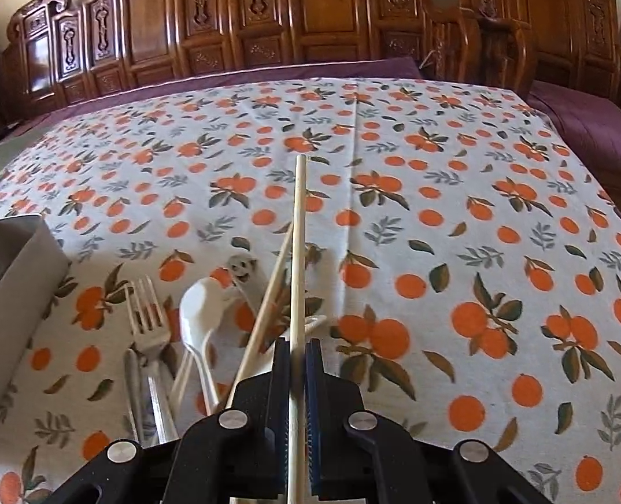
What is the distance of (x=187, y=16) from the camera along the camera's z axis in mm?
1074

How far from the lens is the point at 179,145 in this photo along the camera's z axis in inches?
16.86

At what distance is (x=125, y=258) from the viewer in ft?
0.901

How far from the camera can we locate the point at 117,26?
1.106 meters

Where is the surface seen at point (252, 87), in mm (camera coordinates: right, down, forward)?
(-101, -294, 582)

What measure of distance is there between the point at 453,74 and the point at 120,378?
85.4cm

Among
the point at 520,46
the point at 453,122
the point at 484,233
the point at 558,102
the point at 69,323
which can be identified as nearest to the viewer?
the point at 69,323

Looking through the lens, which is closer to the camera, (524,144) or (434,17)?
(524,144)

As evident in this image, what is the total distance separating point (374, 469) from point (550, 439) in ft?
0.495

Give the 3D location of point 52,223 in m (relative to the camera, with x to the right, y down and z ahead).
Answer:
(-0.297, -0.036, 0.333)

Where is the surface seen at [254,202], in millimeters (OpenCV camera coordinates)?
(-50, -44, 314)

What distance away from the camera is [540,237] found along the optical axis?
25.3 centimetres

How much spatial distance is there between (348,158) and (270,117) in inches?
6.43

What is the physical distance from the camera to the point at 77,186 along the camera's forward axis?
39.0cm

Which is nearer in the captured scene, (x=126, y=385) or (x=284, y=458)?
(x=284, y=458)

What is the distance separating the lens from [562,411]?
151 mm

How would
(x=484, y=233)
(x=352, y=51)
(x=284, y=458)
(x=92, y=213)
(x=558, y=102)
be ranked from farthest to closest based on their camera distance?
1. (x=352, y=51)
2. (x=558, y=102)
3. (x=92, y=213)
4. (x=484, y=233)
5. (x=284, y=458)

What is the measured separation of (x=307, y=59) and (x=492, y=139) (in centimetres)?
93.4

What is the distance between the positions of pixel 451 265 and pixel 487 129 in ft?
0.882

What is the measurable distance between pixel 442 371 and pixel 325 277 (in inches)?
3.96

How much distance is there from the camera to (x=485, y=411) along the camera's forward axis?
0.528 ft

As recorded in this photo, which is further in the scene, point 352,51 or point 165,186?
point 352,51

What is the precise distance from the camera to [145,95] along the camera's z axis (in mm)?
1076
